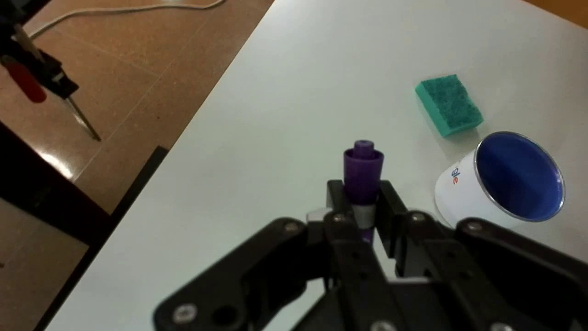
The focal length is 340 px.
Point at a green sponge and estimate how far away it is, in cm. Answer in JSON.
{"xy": [449, 105], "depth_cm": 47.1}
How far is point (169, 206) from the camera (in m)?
0.354
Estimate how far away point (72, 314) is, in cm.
29.7
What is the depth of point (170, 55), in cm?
140.0
